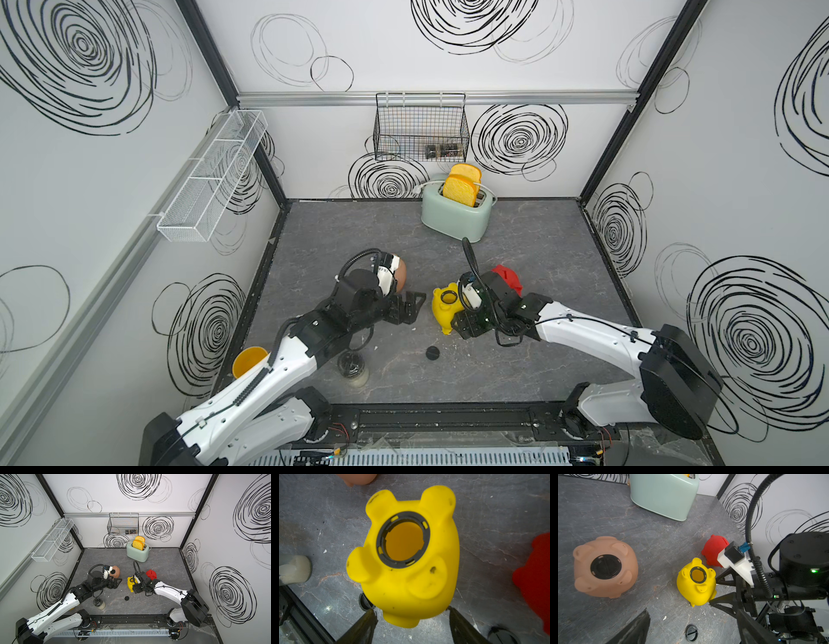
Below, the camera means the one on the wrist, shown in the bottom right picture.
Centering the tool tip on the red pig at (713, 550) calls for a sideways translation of 7.8 centimetres right.
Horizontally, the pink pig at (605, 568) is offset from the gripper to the left.
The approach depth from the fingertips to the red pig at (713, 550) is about 26.1 centimetres.
